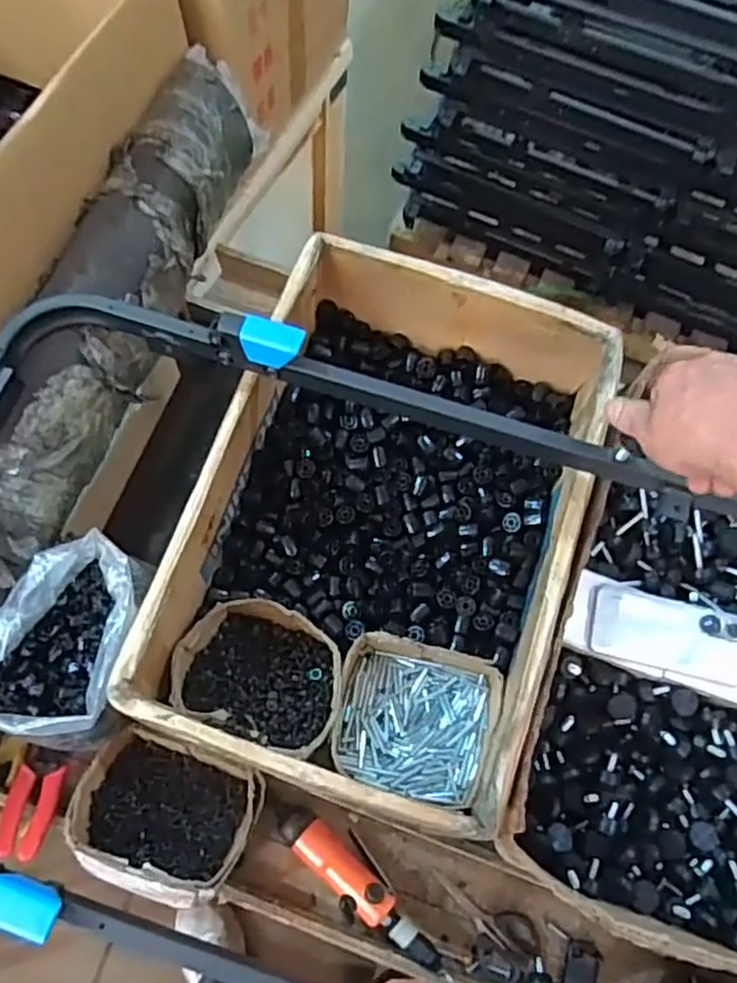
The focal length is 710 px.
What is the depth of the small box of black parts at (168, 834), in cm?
70.0
